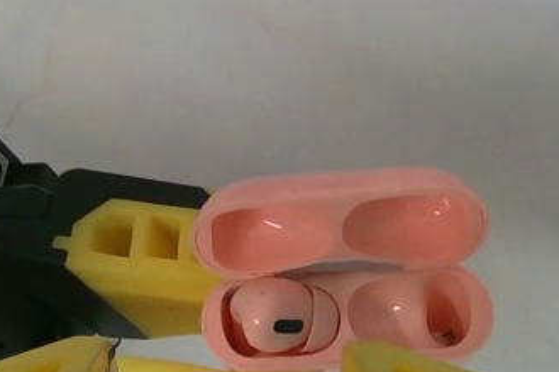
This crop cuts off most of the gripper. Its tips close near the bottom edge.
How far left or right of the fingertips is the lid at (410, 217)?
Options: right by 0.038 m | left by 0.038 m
right by 0.038 m

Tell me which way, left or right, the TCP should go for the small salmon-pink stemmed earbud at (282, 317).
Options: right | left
right

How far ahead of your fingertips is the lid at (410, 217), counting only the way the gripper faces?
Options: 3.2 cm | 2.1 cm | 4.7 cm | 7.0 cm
4.7 cm

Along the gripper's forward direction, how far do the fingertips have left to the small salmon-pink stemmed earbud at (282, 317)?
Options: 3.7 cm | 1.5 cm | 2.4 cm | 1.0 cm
3.7 cm

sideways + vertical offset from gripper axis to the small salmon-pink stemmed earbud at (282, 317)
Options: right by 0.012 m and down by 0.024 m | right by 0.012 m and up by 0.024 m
right by 0.012 m and down by 0.024 m

